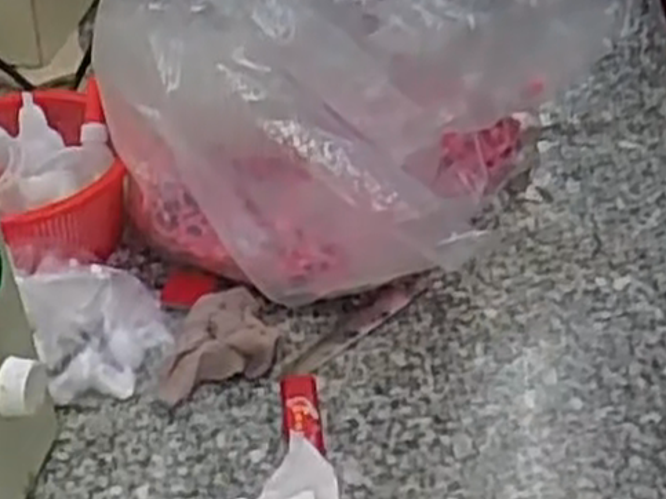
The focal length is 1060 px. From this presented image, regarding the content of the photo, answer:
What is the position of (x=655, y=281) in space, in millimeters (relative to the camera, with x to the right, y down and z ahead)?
(187, 18, 618)

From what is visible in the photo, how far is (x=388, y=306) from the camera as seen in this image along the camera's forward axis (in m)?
0.61

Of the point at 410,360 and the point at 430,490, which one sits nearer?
the point at 430,490

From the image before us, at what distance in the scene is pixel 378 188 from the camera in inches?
19.54

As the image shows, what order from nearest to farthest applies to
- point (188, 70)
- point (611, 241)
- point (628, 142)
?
1. point (188, 70)
2. point (611, 241)
3. point (628, 142)

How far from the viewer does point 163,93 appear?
55.3cm

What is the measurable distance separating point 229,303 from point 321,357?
6.2cm

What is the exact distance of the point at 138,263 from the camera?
67.0 centimetres

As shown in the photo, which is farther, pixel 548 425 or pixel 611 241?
pixel 611 241

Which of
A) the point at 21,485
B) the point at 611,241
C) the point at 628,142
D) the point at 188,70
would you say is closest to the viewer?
the point at 21,485

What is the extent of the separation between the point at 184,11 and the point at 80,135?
0.552 ft

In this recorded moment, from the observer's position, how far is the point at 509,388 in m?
0.56

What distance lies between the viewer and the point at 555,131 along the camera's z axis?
0.75m

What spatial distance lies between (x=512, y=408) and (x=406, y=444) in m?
0.06

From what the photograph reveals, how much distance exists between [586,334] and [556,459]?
0.09 metres

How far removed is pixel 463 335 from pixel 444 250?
0.326 feet

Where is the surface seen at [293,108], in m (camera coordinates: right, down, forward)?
(-0.020, -0.071, 0.529)

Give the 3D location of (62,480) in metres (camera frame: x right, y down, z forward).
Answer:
(-0.133, 0.113, 0.529)

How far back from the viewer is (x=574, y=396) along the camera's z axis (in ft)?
1.81

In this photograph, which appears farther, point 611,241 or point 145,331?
point 611,241

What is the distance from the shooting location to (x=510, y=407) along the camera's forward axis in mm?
548

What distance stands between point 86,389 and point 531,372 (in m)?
0.24

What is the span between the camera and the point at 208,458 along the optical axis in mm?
533
